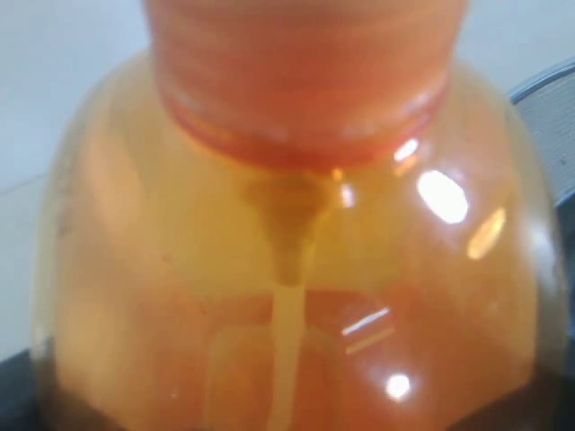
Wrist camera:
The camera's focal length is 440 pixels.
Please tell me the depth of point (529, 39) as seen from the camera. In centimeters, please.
The depth is 36.4 cm.
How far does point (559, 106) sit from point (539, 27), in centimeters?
18.7 cm or so.
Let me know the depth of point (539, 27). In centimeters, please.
Its depth is about 36.9 cm.
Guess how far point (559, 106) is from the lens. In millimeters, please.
Around 225 mm.
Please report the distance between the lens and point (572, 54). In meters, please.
Close to 0.337 m.
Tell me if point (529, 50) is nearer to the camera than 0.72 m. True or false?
True
